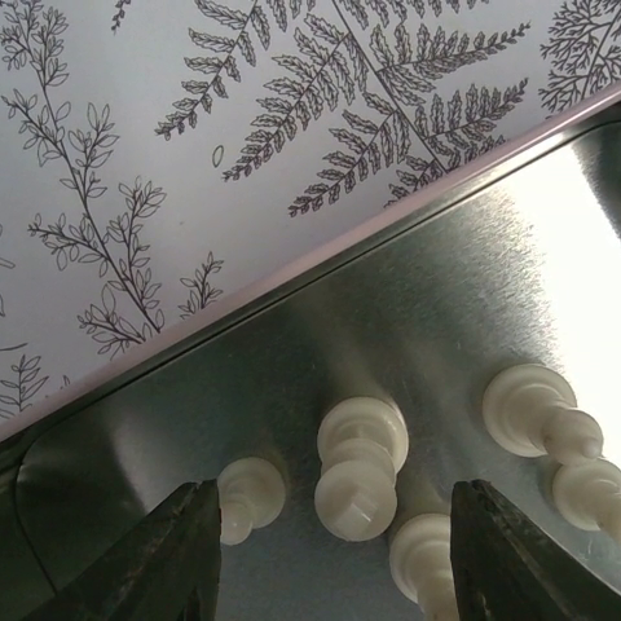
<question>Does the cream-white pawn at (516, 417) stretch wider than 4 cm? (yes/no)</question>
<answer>No</answer>
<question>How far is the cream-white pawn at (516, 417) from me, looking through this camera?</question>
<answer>11.6 cm, roughly.</answer>
